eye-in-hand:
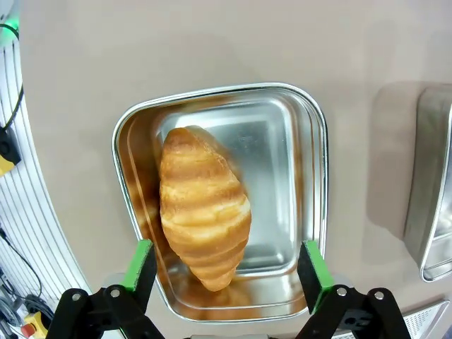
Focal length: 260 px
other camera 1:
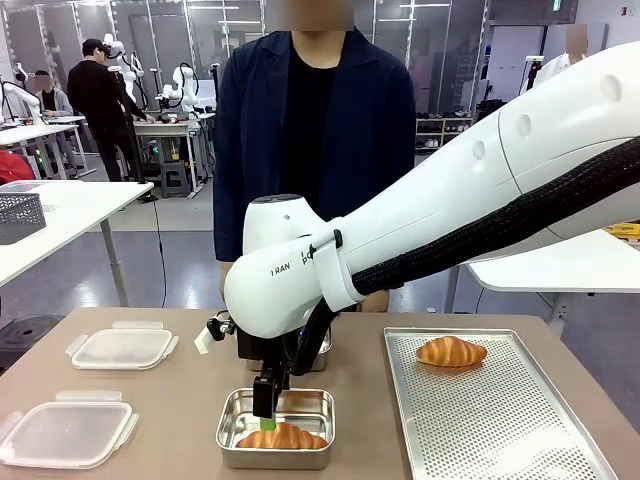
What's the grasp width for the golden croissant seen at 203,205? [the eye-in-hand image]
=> It measures about 6.7 centimeters.
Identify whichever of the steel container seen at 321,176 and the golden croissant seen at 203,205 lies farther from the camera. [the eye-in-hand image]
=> The golden croissant is further away.
